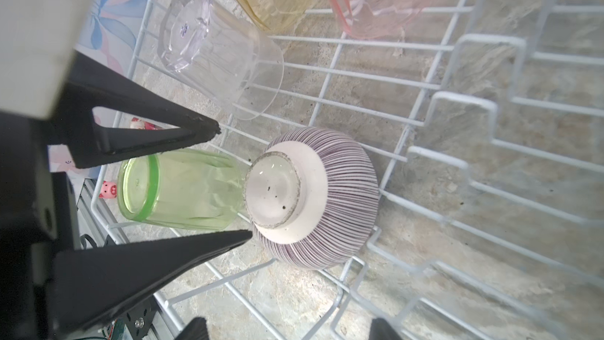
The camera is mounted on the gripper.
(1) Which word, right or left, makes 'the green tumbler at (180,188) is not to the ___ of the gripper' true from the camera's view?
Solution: right
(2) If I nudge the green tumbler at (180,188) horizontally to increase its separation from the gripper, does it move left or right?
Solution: left
